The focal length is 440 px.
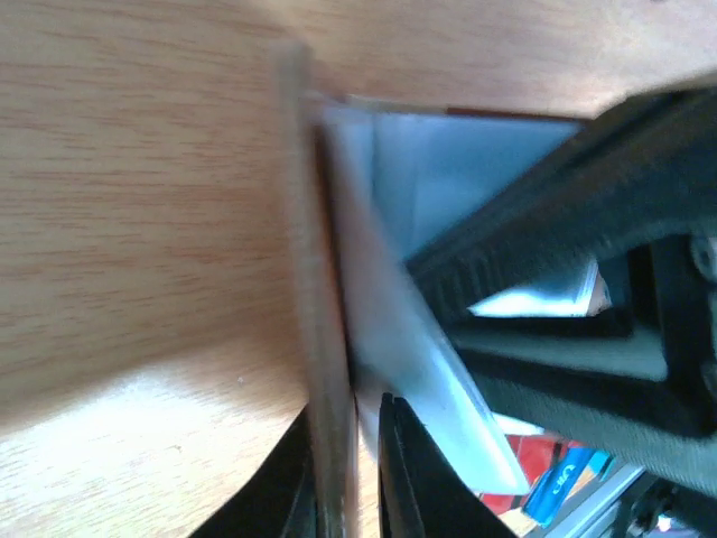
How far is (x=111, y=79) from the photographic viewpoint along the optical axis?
8.3 cm

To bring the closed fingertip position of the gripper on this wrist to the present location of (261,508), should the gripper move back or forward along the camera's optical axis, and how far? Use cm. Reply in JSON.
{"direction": "back", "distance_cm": 4.1}

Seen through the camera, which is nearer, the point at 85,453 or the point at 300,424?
the point at 300,424

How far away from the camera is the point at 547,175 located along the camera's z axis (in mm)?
89

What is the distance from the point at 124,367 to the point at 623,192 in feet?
0.341

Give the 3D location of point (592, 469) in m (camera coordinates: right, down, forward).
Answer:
(0.169, 0.145, 0.310)

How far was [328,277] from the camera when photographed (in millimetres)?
119

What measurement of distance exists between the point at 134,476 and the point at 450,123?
0.370ft

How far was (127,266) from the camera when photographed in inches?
3.70

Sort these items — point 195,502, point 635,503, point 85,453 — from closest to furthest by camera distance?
point 85,453
point 195,502
point 635,503

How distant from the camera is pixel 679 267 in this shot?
0.234ft

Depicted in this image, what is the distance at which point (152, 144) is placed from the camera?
9.0 cm

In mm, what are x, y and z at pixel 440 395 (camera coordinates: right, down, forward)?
(18, 26, 89)

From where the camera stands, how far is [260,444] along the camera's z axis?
0.423 ft

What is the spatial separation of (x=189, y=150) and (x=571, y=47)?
0.147 metres

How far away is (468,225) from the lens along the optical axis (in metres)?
0.094

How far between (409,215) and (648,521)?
464 mm

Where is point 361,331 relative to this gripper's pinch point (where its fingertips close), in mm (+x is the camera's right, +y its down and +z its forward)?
(1, -19, 2)

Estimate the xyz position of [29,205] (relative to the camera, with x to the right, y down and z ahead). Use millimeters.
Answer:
(-61, -11, 81)

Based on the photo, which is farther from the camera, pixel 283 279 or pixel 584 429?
pixel 283 279

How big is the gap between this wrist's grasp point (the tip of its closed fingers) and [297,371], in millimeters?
38

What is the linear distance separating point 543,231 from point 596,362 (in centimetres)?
4.7

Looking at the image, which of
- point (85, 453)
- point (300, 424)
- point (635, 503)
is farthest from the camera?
point (635, 503)

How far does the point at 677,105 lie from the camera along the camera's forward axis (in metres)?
0.078

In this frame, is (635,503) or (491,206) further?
(635,503)

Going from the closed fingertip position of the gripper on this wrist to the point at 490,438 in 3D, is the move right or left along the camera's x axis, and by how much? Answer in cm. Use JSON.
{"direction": "right", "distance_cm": 2.7}

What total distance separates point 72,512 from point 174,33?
0.359ft
